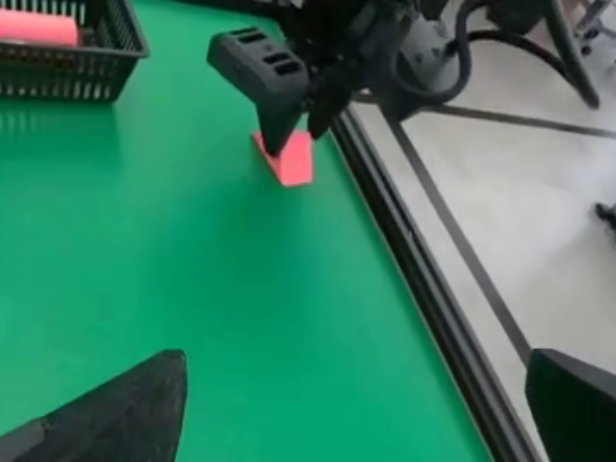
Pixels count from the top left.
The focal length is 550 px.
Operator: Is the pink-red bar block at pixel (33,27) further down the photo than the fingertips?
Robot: no
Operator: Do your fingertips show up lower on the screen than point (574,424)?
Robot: no
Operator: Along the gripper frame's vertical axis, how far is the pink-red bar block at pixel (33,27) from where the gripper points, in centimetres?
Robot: 8.3 centimetres up
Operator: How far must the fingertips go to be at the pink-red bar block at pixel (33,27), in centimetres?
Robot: 36.1 centimetres
